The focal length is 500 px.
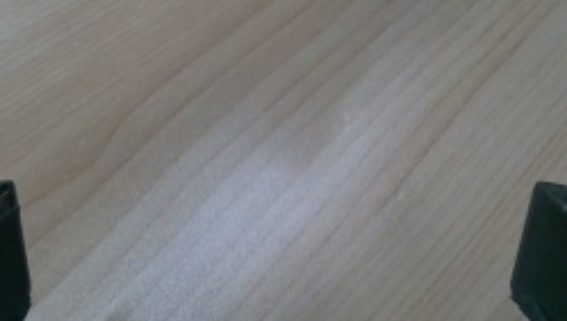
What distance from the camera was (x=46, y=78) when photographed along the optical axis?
15.4cm

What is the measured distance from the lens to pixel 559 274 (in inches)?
3.29

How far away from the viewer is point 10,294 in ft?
0.258

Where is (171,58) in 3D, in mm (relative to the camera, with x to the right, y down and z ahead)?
(-37, -33, 163)

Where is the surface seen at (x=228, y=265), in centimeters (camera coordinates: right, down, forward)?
(-1.4, 2.7, 12.7)

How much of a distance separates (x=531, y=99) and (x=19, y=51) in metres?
0.166

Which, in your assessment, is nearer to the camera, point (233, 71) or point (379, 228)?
point (379, 228)

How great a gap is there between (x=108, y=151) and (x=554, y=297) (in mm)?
115

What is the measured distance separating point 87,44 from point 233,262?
0.300 feet

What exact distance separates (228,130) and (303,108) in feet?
0.081

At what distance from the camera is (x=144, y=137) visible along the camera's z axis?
0.145 m

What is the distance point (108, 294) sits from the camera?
12.0 centimetres

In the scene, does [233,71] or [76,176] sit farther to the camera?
[233,71]

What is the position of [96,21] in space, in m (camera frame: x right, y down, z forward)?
(-0.064, -0.048, 0.169)

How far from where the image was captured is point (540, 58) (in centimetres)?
17.4

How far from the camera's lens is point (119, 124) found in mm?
147

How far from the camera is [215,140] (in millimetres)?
147

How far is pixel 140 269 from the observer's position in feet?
0.406

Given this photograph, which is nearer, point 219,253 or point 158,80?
point 219,253

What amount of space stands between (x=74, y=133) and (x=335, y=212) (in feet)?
0.264
